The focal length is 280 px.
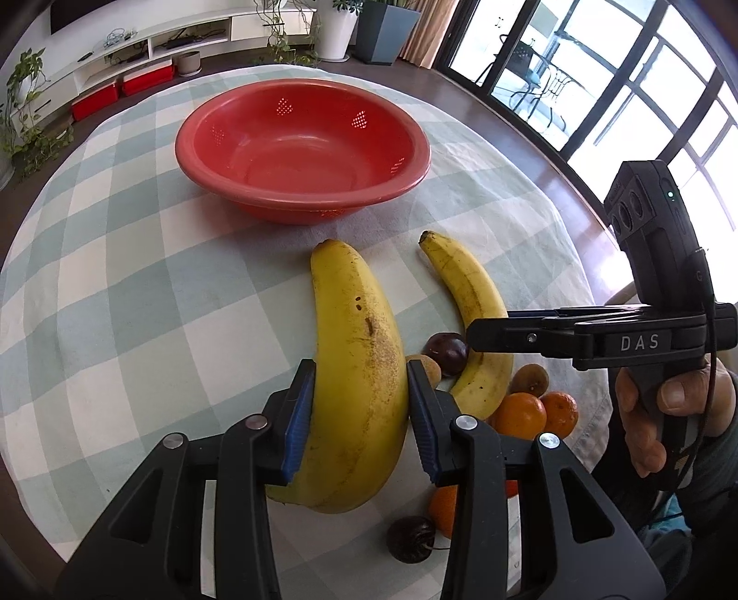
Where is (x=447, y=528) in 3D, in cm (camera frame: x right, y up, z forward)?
(4.6, -12.3, 10.7)

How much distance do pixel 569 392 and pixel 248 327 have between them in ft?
0.867

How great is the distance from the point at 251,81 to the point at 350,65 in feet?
5.899

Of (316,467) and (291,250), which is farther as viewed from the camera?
(291,250)

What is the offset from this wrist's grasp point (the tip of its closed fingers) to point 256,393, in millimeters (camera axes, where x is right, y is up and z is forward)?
(-58, -21, 17)

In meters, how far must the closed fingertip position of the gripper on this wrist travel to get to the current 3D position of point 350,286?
0.039

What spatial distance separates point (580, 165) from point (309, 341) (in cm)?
227.2

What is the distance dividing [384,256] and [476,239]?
0.320ft

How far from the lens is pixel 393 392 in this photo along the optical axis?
98 mm

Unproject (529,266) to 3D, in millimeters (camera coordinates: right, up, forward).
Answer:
(169, 29, 248)

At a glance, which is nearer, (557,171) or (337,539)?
(337,539)

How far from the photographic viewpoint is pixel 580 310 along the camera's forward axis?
0.516 ft

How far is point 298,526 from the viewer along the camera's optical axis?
0.115m

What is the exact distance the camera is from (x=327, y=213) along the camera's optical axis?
17.7cm

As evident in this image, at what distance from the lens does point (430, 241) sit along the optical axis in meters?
0.206

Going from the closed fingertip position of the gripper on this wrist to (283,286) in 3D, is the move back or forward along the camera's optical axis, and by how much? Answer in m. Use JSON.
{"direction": "forward", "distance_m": 0.050}

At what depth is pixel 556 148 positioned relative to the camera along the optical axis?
155.0 cm

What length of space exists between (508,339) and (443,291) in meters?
0.079

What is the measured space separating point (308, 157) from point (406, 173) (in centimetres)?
11.3

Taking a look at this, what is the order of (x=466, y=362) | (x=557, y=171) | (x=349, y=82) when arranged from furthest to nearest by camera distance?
(x=557, y=171)
(x=349, y=82)
(x=466, y=362)

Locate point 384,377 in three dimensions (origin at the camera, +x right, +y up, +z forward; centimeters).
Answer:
(0.9, -3.0, 9.9)

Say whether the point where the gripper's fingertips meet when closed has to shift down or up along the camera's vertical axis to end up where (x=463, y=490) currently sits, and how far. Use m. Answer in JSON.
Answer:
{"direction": "down", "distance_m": 0.018}

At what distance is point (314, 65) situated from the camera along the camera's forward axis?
54.58 inches

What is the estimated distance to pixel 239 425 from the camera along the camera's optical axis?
0.073 meters

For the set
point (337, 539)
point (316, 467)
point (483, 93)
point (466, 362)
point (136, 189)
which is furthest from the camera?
point (483, 93)

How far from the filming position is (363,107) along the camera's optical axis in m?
0.233

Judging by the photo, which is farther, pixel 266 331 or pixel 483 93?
pixel 483 93
